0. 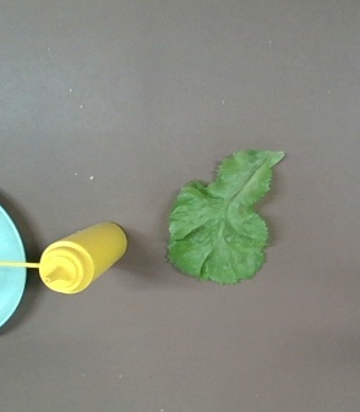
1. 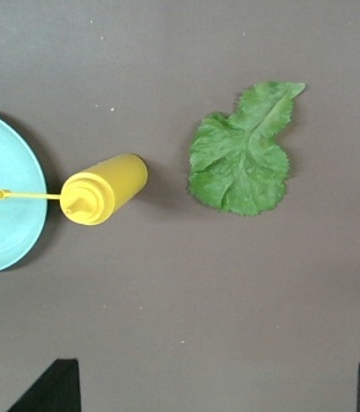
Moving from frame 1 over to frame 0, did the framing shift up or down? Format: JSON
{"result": "up"}
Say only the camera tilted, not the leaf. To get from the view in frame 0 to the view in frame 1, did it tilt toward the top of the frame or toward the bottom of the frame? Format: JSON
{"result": "toward the bottom of the frame"}
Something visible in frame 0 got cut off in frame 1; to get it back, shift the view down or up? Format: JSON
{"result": "up"}
